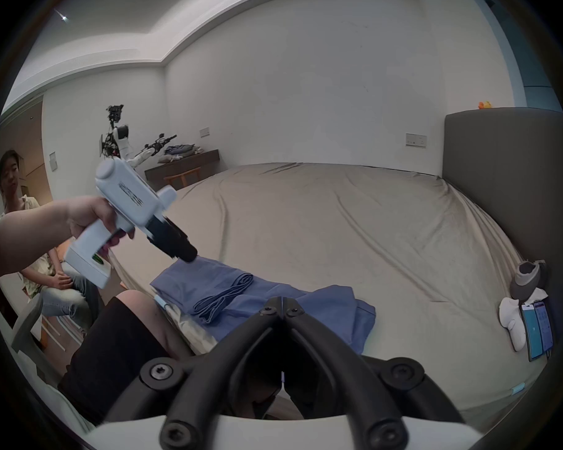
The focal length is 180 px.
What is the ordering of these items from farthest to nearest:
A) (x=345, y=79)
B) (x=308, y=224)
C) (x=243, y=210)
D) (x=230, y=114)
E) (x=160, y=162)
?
(x=160, y=162)
(x=230, y=114)
(x=345, y=79)
(x=243, y=210)
(x=308, y=224)

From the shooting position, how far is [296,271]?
372 mm

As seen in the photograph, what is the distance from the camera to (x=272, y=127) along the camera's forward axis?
4.766 feet

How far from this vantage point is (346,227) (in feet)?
1.65

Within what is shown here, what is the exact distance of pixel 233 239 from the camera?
516 mm

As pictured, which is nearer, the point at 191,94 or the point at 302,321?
the point at 302,321

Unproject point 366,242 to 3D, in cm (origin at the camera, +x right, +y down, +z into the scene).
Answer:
(22.3, 4.7, 42.3)

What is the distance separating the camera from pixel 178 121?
6.198 feet

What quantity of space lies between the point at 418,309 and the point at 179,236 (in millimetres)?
441

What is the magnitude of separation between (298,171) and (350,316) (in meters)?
1.12

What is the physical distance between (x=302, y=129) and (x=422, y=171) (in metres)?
1.06

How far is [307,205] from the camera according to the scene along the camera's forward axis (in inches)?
26.38

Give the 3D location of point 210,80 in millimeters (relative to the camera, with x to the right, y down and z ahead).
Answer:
(-803, -1618, 1411)

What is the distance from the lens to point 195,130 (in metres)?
1.84

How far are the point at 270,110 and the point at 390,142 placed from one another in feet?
3.49

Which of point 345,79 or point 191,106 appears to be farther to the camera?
point 191,106

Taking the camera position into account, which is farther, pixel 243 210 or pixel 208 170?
pixel 208 170

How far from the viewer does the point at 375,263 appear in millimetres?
354

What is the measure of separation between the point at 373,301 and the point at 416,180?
39.95 inches

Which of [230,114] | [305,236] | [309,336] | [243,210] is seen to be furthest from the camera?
[230,114]

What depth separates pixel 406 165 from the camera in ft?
3.61

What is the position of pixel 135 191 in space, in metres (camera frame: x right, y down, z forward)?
(-0.207, -0.048, 0.190)

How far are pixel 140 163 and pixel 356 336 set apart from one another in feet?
6.01
